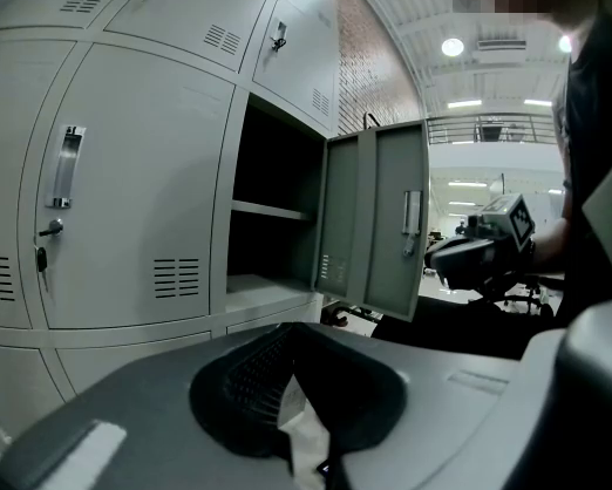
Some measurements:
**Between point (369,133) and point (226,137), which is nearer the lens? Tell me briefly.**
Point (226,137), I think.

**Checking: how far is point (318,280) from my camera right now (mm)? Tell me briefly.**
Depth: 476 millimeters.

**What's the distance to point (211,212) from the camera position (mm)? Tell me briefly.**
Roughly 256 millimeters.

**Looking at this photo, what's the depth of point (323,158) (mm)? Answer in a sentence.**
The depth is 460 millimeters.

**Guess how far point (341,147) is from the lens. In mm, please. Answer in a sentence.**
Point (341,147) sits about 428 millimeters away.

